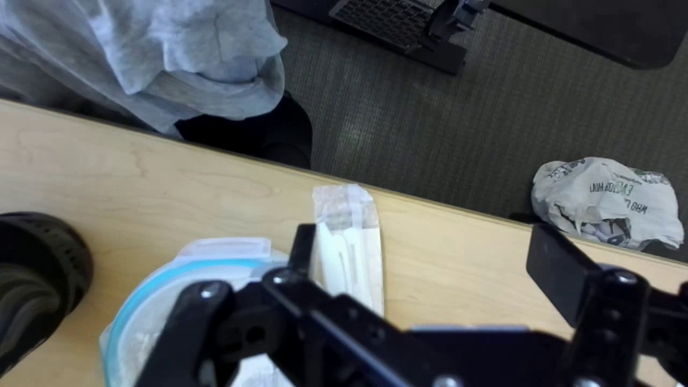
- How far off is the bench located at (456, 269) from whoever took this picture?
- Depth: 14.1 in.
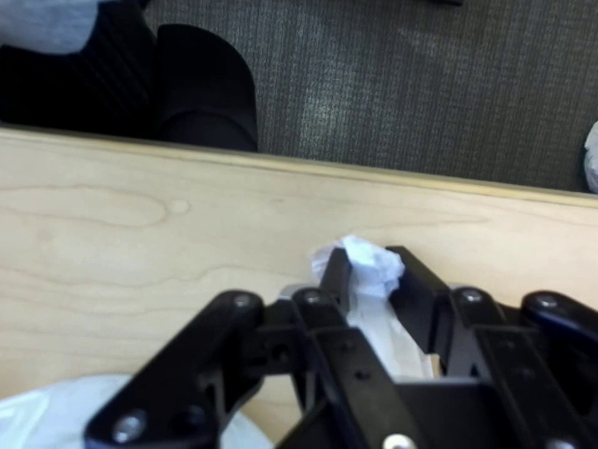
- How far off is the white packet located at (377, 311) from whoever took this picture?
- Depth: 4.8 in.
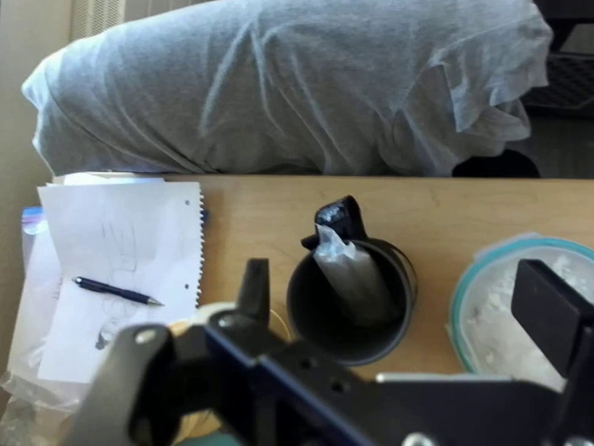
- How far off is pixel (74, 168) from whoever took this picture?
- Depth: 21.9 in.
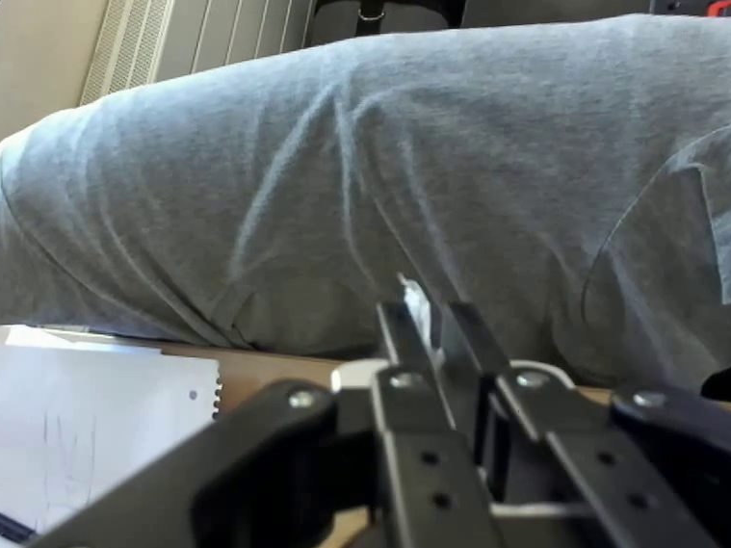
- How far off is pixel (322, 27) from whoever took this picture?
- Depth: 47.6 in.
